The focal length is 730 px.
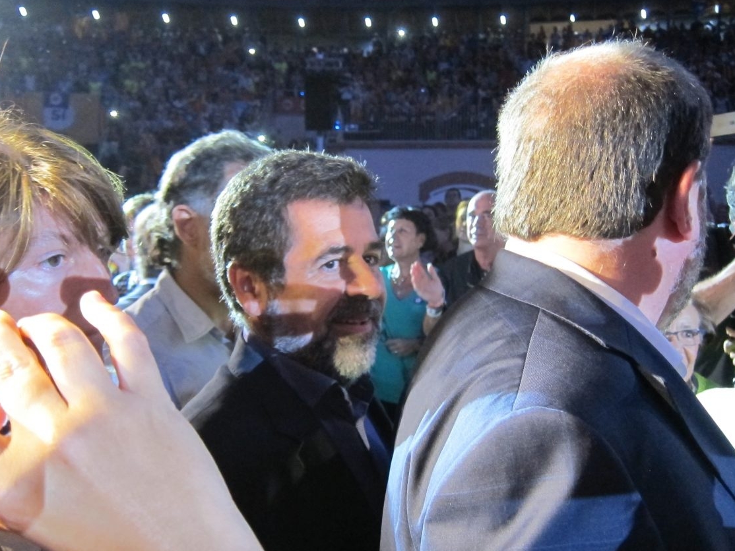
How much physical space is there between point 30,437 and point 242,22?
2721 cm

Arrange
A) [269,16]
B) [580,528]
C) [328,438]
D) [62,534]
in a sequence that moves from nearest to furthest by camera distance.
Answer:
[62,534] → [580,528] → [328,438] → [269,16]

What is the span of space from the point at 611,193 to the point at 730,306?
1.93 m

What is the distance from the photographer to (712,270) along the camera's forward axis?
3664mm

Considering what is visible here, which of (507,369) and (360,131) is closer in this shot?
(507,369)

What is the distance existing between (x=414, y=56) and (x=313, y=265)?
22439 millimetres

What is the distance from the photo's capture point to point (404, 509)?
3.73 ft

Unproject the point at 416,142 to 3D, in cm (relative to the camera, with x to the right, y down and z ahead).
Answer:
(106, -287, 1593)

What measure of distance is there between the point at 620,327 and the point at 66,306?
80cm

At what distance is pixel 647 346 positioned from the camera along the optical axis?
113 centimetres

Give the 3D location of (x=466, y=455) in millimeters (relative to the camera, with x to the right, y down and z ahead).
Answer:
(130, 237, 963)

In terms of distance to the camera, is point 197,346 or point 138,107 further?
point 138,107

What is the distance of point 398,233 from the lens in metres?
4.53

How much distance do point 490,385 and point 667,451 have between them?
0.84 ft

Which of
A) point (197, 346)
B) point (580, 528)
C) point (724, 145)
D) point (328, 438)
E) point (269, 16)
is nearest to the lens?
point (580, 528)

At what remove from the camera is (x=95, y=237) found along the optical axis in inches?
43.0

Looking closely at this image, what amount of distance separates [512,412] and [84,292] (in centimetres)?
62

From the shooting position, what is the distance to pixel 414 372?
1414 millimetres

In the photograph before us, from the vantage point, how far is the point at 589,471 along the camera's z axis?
2.96 feet

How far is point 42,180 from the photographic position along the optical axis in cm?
104

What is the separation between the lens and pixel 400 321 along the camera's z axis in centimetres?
407

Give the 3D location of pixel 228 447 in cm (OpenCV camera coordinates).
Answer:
(-28, 35, 150)

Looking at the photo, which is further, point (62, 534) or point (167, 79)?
point (167, 79)
